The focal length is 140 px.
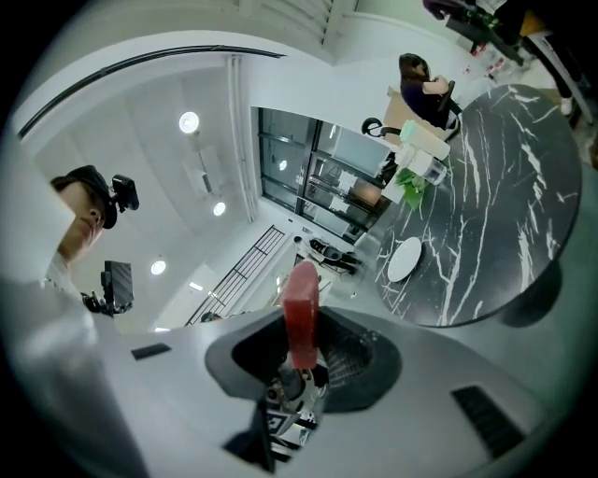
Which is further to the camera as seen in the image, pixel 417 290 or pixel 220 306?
pixel 220 306

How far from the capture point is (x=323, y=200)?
469.8cm

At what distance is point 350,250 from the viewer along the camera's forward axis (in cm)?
528.7

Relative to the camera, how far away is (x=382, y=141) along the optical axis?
228.6 cm

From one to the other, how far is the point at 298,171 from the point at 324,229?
2451 mm

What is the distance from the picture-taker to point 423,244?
0.338m

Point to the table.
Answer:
(495, 216)

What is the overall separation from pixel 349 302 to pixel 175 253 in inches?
259.30

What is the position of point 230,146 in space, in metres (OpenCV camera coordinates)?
(-2.462, -3.117, 3.965)

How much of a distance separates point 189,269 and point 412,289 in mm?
7247

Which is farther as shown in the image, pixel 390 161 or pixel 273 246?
pixel 273 246

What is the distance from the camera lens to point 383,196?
11.432 ft

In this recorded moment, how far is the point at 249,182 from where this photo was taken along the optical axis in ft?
17.087

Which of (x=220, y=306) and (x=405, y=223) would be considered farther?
(x=220, y=306)

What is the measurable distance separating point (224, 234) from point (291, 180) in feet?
13.167

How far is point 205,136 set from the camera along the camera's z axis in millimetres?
3273

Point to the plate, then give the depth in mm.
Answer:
[404, 260], 392 mm

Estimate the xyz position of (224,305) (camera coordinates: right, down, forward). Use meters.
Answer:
(-3.003, 2.585, 4.700)

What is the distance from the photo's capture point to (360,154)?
305.8cm
